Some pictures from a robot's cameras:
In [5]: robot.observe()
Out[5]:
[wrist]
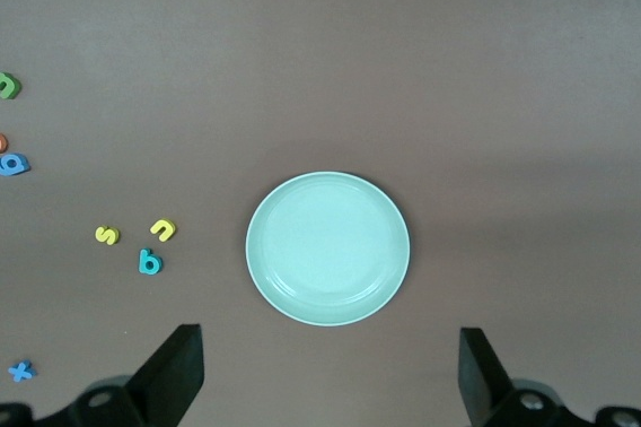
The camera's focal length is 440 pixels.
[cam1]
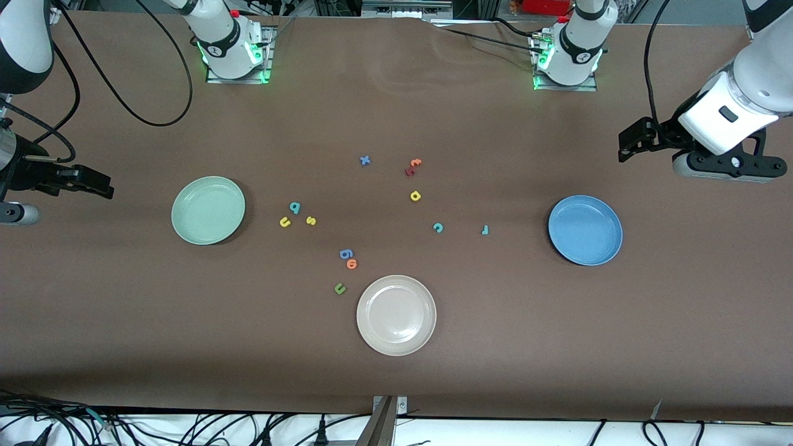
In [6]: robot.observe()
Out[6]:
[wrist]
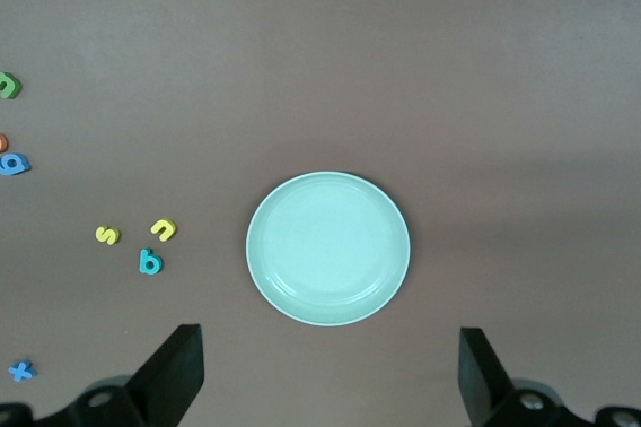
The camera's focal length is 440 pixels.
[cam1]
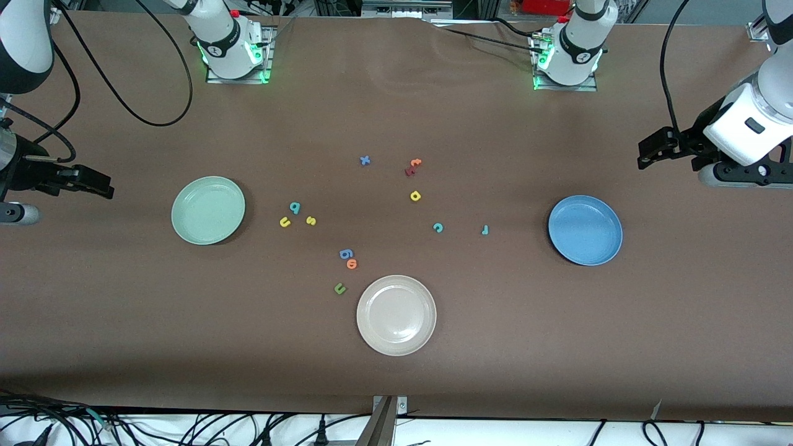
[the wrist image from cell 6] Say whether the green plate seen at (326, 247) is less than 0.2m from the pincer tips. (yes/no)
no
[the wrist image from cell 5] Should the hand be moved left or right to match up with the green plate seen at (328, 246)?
I'm going with left.
